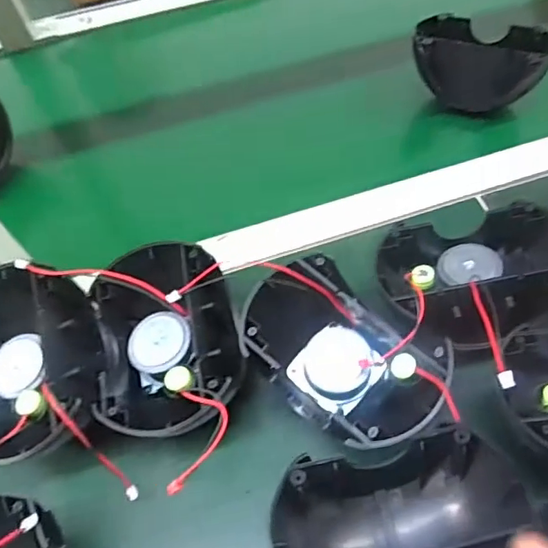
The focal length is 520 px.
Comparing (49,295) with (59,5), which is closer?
(49,295)

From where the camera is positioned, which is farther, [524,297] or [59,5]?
[59,5]

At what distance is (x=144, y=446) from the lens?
1.179 ft

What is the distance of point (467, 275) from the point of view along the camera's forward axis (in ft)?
1.169

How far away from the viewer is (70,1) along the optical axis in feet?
2.430

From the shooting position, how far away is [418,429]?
292mm

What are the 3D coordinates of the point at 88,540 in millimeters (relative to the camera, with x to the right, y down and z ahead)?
(-125, 182, 354)

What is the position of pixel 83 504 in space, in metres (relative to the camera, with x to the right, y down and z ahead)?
(-0.131, 0.161, 0.364)

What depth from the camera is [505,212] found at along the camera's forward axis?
1.269ft

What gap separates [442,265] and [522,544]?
0.666ft

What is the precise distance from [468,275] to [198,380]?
197 millimetres

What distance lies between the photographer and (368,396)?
0.341 m

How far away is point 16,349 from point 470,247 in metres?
0.327

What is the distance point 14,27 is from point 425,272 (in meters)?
0.625

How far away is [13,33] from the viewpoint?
2.293 ft

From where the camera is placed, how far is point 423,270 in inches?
13.45

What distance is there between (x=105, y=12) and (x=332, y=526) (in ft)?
2.300

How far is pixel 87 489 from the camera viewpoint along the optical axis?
1.210ft

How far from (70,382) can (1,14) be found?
1.752ft

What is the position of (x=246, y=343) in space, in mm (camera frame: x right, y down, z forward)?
(-17, 44, 326)
